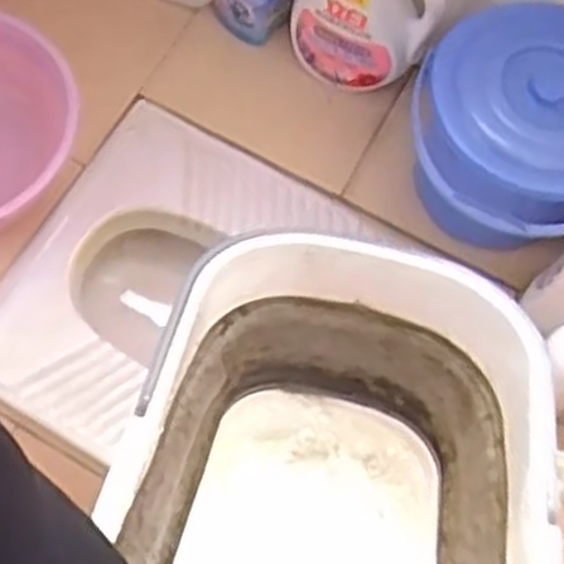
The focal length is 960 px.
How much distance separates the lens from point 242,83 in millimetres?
1309

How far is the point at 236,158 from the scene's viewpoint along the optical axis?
4.030 ft

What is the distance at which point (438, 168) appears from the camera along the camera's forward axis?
1069mm

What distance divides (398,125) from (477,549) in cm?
73.0

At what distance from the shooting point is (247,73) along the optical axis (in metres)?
1.30

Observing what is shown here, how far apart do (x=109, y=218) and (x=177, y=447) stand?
0.59m

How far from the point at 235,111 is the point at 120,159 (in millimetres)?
187

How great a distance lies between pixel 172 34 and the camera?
4.331 ft

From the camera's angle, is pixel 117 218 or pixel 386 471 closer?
pixel 386 471

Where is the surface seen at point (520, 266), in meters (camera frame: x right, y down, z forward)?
(0.287, -0.020, 1.201)

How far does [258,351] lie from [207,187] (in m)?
0.49

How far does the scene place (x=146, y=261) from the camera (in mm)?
1197

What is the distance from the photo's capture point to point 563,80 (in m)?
1.05

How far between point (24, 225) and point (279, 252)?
0.57 metres

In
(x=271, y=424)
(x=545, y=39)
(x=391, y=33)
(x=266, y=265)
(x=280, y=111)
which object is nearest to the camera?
(x=266, y=265)

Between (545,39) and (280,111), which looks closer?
(545,39)

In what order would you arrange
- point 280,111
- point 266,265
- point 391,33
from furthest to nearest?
1. point 280,111
2. point 391,33
3. point 266,265

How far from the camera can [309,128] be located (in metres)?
1.31

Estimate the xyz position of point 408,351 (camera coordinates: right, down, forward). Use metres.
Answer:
(0.094, 0.051, 0.743)

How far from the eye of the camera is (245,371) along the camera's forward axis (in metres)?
0.77

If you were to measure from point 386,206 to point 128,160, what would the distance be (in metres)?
0.35

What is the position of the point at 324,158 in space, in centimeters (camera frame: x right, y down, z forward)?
(5.7, -16.9, 130.8)

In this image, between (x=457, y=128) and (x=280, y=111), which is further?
(x=280, y=111)
